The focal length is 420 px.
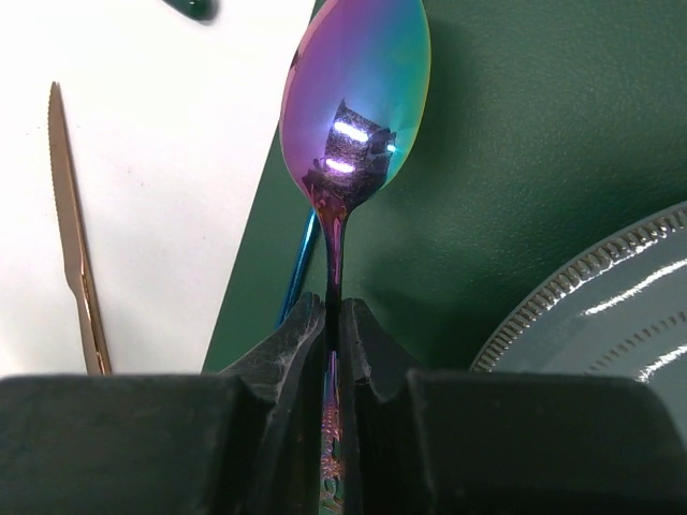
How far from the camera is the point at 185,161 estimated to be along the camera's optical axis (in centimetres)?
20.6

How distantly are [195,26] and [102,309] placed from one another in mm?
169

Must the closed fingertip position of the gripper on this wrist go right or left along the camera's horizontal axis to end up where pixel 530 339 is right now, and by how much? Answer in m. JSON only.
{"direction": "right", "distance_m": 0.061}

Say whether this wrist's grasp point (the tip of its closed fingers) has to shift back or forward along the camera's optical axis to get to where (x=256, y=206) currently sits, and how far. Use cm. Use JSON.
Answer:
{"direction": "forward", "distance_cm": 4.0}

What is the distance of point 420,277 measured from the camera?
0.526ft

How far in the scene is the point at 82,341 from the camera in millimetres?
264

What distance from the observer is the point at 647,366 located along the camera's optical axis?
0.407ft

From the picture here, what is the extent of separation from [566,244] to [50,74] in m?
0.281

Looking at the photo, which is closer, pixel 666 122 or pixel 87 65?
pixel 666 122

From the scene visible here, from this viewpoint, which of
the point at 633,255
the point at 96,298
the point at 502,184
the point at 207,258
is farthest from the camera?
the point at 96,298

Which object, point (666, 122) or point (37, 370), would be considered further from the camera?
point (37, 370)

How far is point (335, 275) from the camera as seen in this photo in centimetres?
12.7

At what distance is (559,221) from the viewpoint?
13.7cm

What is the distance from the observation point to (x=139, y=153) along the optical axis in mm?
219

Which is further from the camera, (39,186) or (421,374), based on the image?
(39,186)

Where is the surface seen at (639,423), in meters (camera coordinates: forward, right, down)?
(0.032, 0.023, 0.013)

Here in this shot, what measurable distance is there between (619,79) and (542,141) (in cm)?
2.6

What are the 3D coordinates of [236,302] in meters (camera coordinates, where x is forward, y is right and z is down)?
(0.202, -0.050, 0.023)

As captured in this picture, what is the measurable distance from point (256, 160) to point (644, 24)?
0.144 metres

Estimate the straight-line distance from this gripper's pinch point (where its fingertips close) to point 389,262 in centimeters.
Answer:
3.1

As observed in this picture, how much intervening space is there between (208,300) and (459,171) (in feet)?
0.445

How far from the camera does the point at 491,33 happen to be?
138mm

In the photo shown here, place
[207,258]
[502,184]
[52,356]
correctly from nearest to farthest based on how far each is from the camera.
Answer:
[502,184], [207,258], [52,356]

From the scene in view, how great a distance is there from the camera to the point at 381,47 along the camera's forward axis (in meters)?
0.109

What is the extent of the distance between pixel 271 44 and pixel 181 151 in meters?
0.068

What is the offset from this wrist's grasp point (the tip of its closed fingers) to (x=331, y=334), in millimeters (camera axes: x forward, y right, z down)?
(-25, 0, 5)

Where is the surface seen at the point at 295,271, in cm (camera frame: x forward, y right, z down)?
(18.2, -1.9, 0.8)
